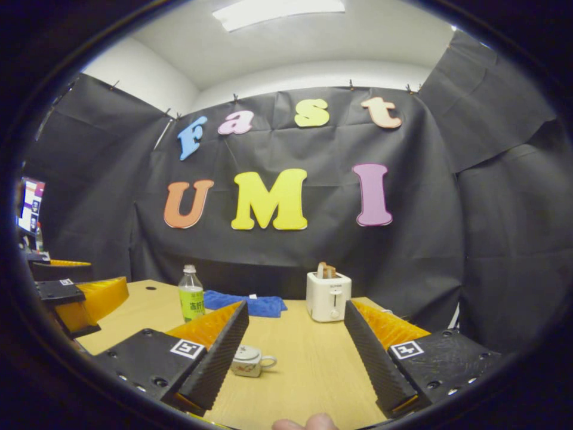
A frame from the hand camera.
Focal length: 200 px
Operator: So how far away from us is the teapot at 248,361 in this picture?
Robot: In camera coordinates, the teapot at 248,361 has a depth of 22 cm.
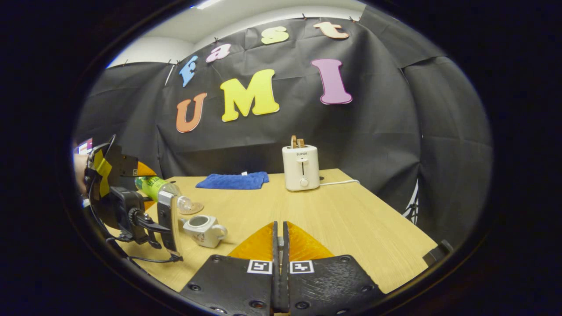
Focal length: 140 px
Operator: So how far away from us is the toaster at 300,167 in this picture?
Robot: In camera coordinates, the toaster at 300,167 has a depth of 47 cm.
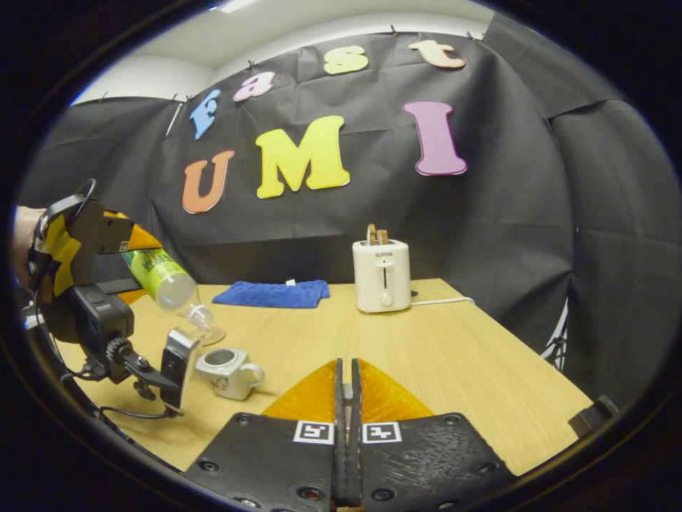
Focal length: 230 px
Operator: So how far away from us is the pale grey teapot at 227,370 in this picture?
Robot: In camera coordinates, the pale grey teapot at 227,370 has a depth of 19 cm.
